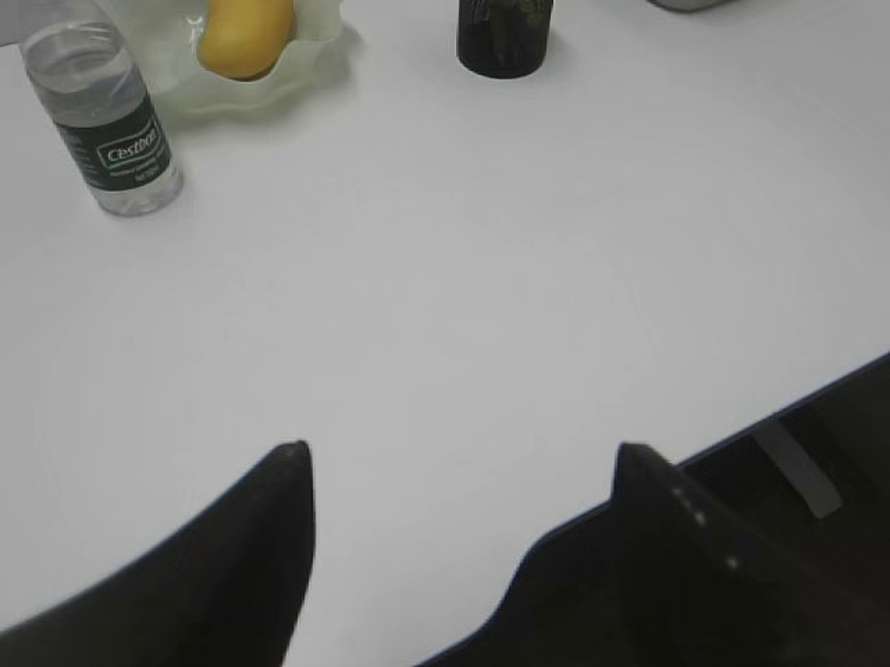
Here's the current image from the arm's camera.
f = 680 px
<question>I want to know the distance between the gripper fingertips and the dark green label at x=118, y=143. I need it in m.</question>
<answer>About 0.384m.</answer>
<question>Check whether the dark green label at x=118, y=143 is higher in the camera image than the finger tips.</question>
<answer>Yes.</answer>
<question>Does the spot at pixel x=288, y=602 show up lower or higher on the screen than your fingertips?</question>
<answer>Lower.</answer>
